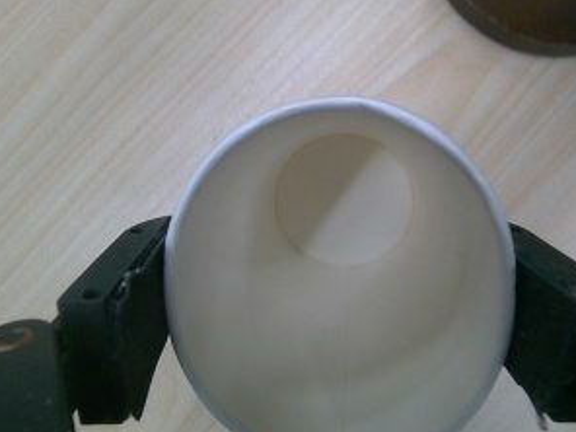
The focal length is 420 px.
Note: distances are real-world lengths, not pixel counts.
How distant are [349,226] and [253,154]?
65mm

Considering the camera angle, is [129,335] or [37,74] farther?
[37,74]

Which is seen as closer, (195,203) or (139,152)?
(195,203)

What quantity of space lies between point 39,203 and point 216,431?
0.414ft

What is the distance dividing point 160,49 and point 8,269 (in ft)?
0.390

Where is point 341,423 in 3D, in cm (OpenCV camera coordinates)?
(1.1, 4.2, 8.4)

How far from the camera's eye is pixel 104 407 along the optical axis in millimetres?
69

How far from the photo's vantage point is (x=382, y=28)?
176mm

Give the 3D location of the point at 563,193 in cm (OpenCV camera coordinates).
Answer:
(11.2, -0.9, 17.2)

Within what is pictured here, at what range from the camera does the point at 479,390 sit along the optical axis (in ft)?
0.252

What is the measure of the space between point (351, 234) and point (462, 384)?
0.074 metres

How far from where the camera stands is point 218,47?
0.180m

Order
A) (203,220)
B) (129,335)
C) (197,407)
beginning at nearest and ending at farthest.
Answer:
(129,335)
(203,220)
(197,407)

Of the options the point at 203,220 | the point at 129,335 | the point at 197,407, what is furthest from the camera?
the point at 197,407

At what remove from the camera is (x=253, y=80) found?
179 mm

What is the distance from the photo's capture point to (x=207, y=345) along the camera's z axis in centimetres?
8.8

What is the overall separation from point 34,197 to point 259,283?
0.128 meters

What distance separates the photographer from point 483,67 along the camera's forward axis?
6.85 inches

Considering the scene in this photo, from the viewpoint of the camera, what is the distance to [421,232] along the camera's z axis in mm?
119

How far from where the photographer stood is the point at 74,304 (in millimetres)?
64

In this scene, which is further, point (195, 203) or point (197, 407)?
point (197, 407)

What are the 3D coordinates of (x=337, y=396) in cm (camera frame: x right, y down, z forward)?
(1.1, 3.9, 9.0)
